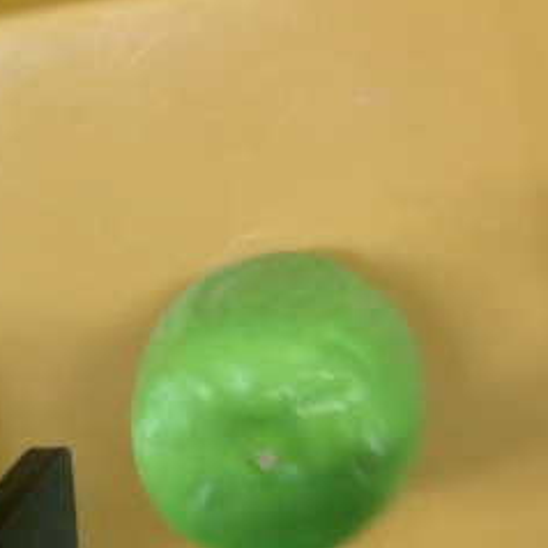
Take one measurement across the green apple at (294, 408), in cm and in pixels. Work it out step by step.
Real span ≈ 7.0 cm
Endpoints: (132, 408), (424, 408)
Span in the image = 424 - 132 = 292 px
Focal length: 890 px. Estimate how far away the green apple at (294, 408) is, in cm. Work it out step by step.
Depth = focal length · real span / span in the image = 890 · 7.0 / 292 = 21.3 cm
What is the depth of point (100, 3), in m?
0.257
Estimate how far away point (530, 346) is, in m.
0.268
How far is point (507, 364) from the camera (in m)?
0.269
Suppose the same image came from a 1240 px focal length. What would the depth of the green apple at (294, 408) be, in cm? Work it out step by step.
Depth = focal length · real span / span in the image = 1240 · 7.0 / 292 = 29.7 cm
